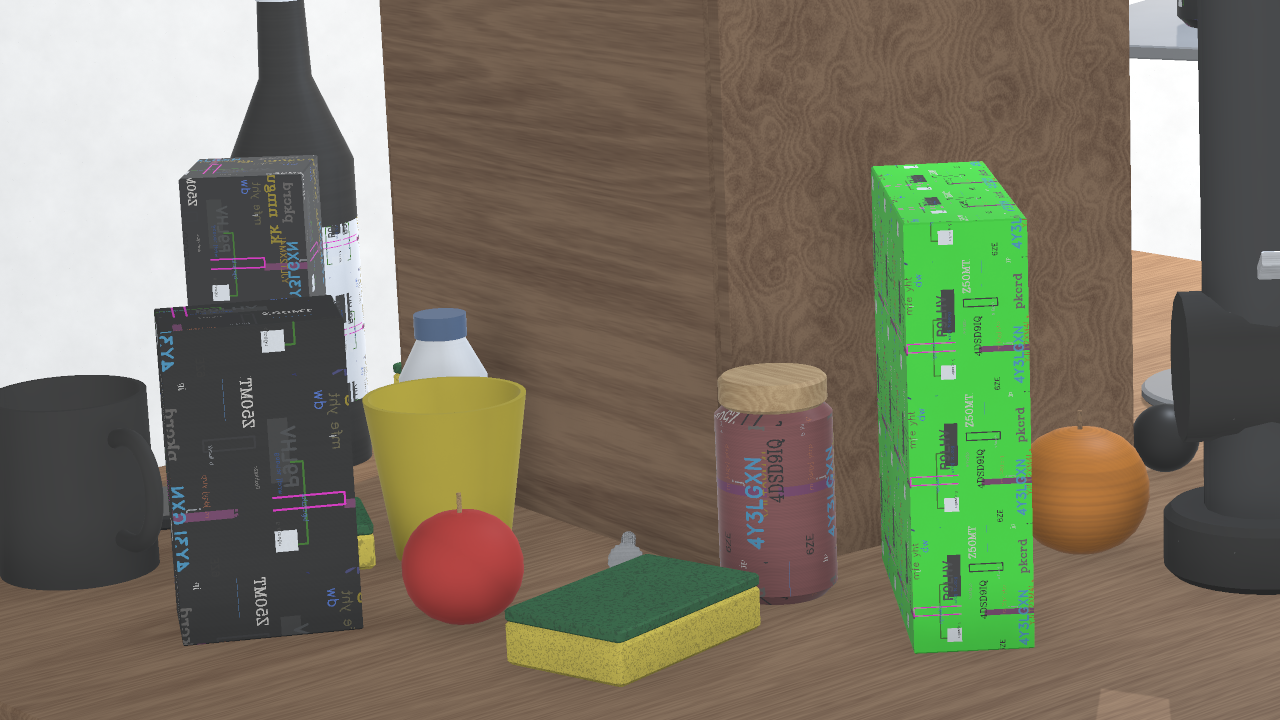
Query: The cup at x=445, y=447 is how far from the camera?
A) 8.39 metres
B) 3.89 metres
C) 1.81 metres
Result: C)
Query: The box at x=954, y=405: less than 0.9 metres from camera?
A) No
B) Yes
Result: A)
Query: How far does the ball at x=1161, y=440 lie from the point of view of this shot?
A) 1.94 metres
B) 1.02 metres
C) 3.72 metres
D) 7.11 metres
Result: A)
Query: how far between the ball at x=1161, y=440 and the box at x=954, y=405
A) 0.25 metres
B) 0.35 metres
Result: B)
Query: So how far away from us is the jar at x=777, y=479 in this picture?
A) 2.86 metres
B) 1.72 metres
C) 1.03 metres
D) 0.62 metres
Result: B)
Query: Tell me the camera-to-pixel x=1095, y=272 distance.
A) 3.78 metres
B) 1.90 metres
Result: B)
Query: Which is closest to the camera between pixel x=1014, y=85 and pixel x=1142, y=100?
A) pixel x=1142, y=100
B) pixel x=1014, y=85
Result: B)
